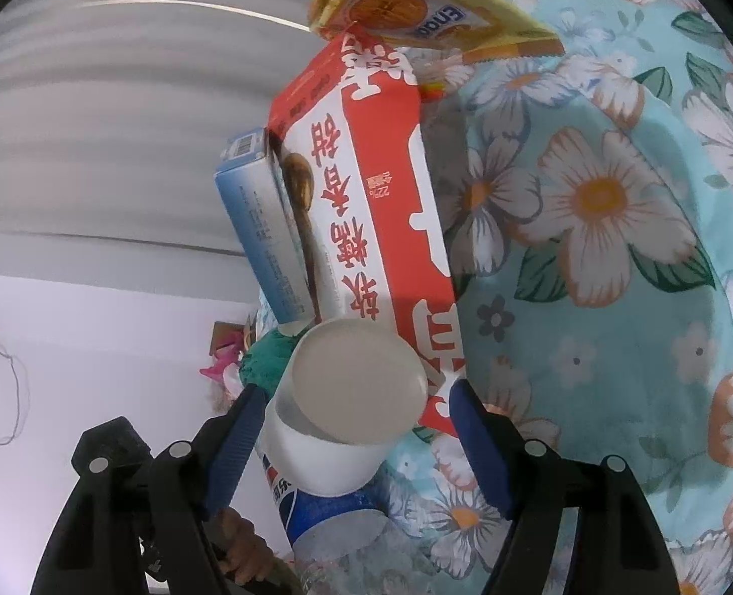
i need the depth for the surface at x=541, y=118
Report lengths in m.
0.10 metres, roughly.
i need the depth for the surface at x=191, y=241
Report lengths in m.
1.24 metres, roughly.
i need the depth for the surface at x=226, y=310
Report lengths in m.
1.26 metres, roughly.
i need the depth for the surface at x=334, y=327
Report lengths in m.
0.11 metres, roughly.
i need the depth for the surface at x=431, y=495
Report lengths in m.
0.13 metres, roughly.
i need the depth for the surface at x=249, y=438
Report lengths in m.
0.09 metres, roughly.
